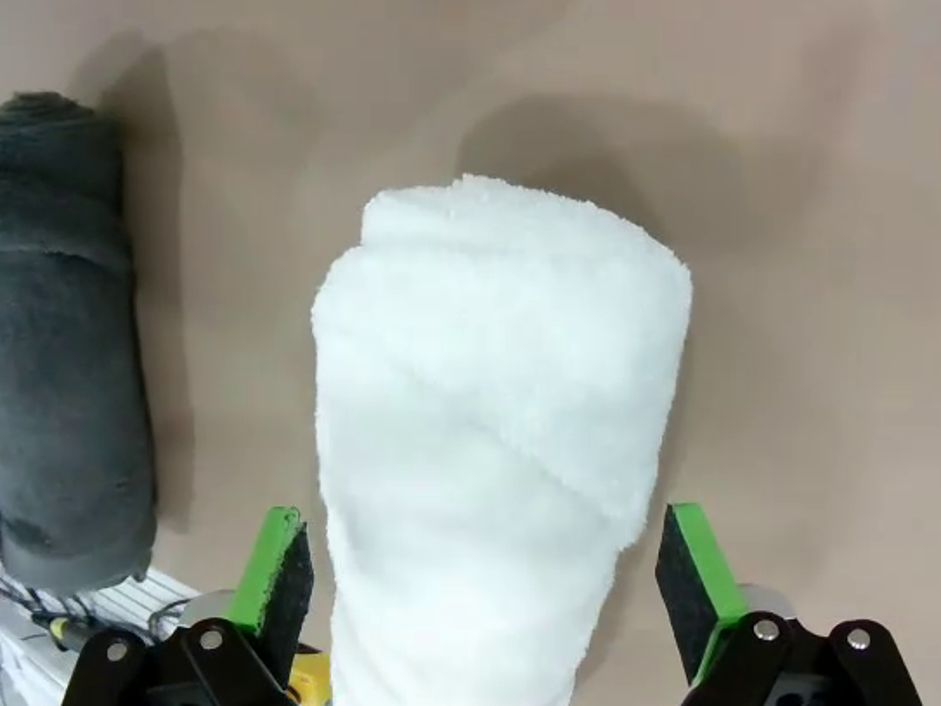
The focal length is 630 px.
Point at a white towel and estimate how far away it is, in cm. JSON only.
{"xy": [493, 458], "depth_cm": 12.1}
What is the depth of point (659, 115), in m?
0.154
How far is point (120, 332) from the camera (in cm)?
19.9
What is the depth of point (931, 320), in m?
0.152
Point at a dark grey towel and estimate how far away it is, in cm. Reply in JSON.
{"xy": [51, 326], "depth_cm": 17.3}
